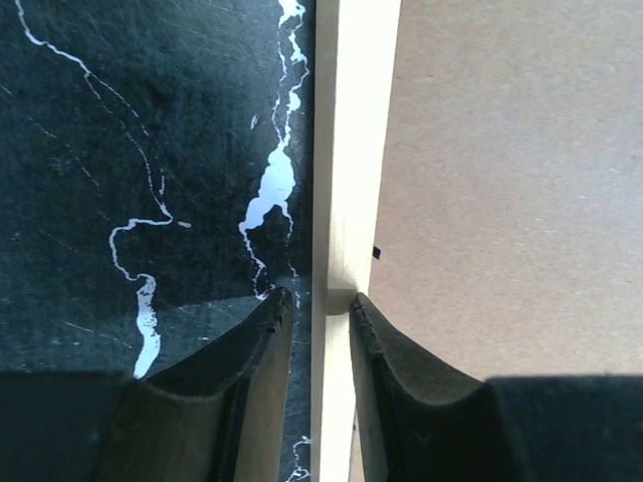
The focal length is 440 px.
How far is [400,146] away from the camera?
0.129 metres

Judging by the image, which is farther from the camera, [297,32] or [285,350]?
[285,350]

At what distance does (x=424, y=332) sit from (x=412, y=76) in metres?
0.106

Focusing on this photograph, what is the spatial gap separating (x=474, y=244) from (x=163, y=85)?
11.7cm

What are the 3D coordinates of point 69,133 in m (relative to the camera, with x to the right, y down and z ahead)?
(-0.061, -0.026, 0.105)

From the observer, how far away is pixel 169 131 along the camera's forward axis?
0.112 metres

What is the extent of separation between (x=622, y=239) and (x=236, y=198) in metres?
0.169

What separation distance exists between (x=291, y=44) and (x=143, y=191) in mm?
55

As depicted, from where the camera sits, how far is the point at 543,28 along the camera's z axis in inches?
4.85

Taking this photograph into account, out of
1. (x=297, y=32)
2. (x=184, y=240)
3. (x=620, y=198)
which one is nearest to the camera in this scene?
(x=297, y=32)

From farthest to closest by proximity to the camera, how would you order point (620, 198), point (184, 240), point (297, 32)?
point (620, 198), point (184, 240), point (297, 32)

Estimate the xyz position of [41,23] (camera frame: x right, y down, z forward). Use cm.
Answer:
(-5.9, -4.6, 9.1)

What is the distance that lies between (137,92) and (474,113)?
95 millimetres

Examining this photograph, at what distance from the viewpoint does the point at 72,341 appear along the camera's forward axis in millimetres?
139

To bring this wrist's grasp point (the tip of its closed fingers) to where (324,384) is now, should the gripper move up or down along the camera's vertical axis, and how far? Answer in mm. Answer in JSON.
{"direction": "down", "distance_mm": 36}

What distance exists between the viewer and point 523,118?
137 mm

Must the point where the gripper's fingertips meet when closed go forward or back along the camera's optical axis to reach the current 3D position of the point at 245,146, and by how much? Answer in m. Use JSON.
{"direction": "back", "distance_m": 0.028}

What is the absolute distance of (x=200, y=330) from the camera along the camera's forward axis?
15.4 cm

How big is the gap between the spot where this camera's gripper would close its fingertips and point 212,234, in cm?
4.2

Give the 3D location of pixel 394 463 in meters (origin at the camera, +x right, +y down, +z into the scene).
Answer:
(0.010, 0.031, 0.060)

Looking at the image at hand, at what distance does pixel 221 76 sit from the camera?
10.9 centimetres

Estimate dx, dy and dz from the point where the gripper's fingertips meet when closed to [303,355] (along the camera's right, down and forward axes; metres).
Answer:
(-0.006, 0.028, 0.030)

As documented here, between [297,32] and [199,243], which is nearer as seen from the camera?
[297,32]

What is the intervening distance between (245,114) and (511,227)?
4.20 inches

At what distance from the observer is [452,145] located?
0.135m

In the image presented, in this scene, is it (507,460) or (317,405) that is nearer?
(507,460)

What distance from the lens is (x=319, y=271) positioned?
5.64 inches
